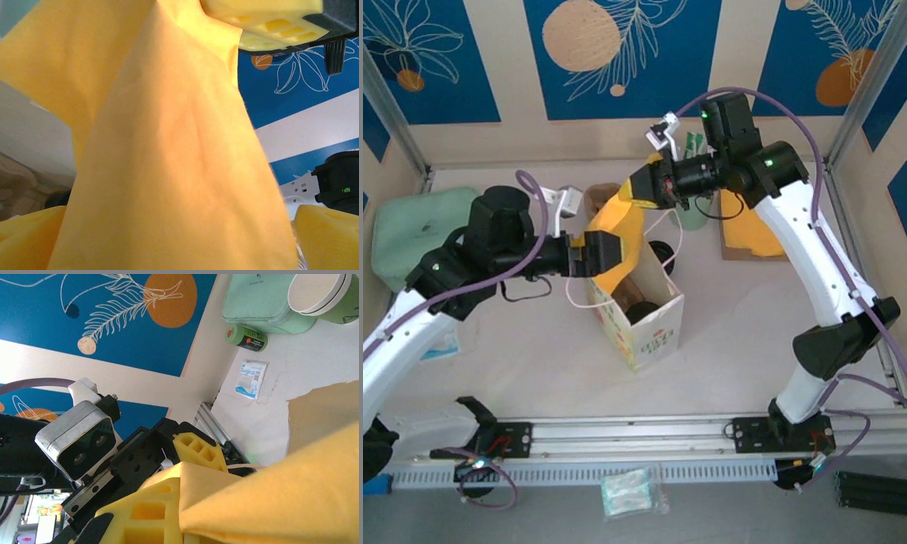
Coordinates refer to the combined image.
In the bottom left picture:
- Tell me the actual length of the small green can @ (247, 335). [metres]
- Probably 0.116 m.
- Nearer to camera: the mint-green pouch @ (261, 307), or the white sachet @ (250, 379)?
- The nearer one is the mint-green pouch.
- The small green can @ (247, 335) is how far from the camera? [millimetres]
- Roughly 560 mm.
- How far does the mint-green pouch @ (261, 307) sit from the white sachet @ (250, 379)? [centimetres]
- Around 19.2 cm, point to point.
